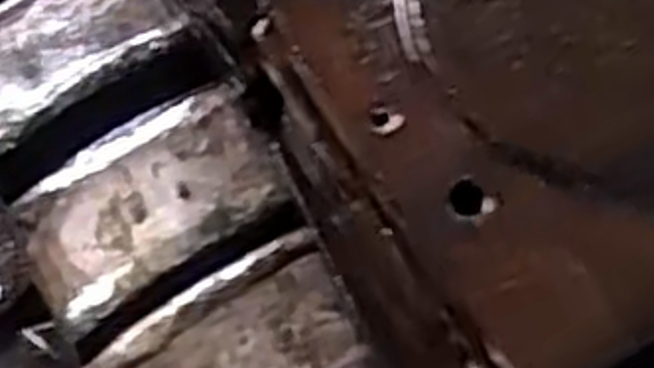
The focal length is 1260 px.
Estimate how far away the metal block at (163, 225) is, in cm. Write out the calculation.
Opposite edges: (35, 283), (265, 133)
Actual size ≈ 10.1 cm
Apparent size = √((265 - 35)² + (283 - 133)²) = 275 px
Distance from the camera = focal length × actual size / apparent size = 1260 × 10.1 / 275 = 46.3 cm
